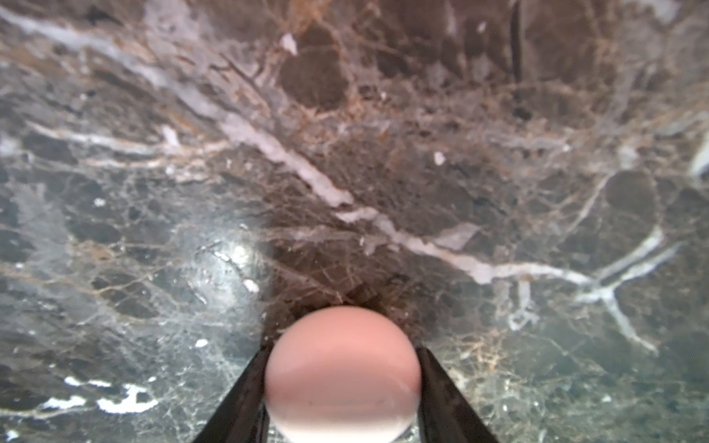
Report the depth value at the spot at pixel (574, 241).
About 0.090 m.
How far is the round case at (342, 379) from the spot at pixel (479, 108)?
Around 0.076 m.
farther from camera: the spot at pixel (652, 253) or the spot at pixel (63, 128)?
The spot at pixel (652, 253) is more distant.
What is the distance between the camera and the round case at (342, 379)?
Somewhere near 0.073 m.
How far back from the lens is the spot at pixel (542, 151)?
Around 0.076 m.
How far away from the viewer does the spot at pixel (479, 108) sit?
The depth is 0.070 m.
